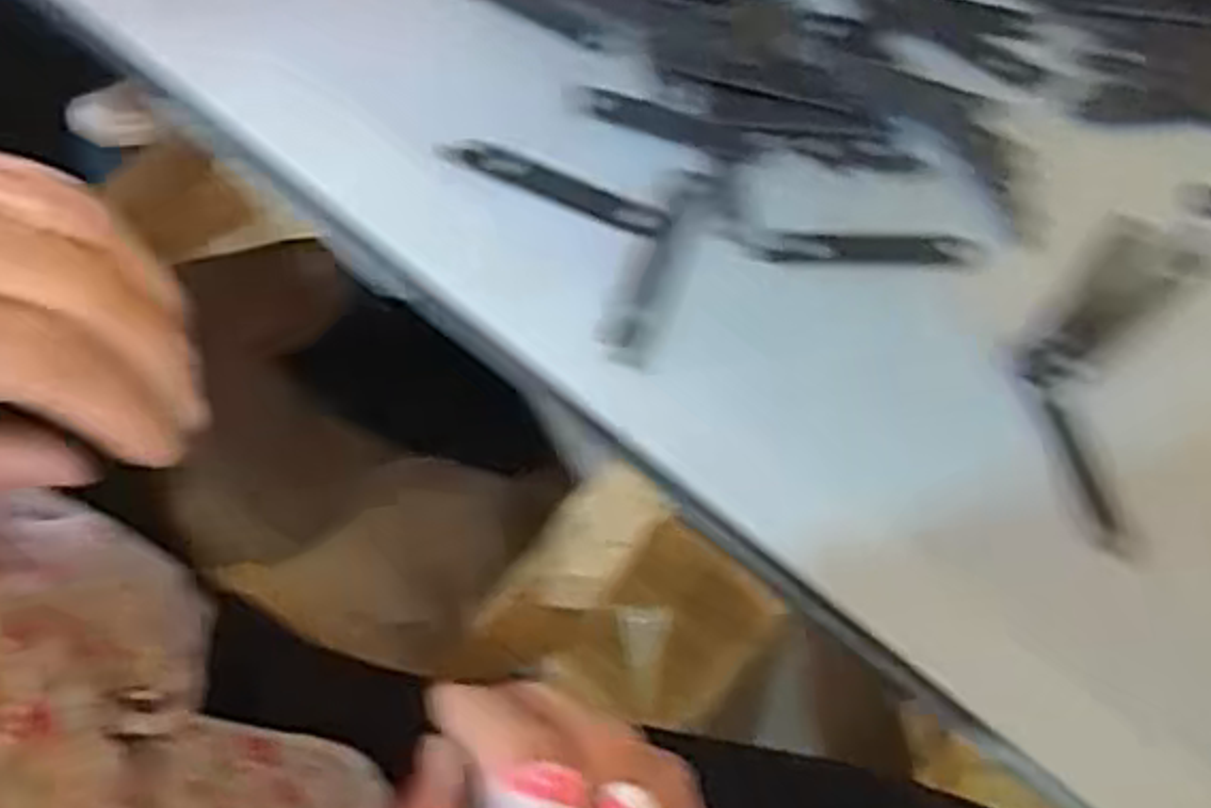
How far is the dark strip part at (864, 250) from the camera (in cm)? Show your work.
Opposite edges: (752, 249), (979, 251)
True span ~ 5.6 cm
Apparent span = sqrt((979 - 752)**2 + (251 - 249)**2) = 227 px
Focal length ~ 1210 px
Depth = focal length * true span / apparent span = 1210 * 5.6 / 227 = 29.9 cm
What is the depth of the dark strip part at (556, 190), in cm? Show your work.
Opposite edges: (447, 147), (661, 229)
True span ~ 5.8 cm
Apparent span = sqrt((661 - 447)**2 + (229 - 147)**2) = 229 px
Depth = focal length * true span / apparent span = 1210 * 5.8 / 229 = 30.6 cm
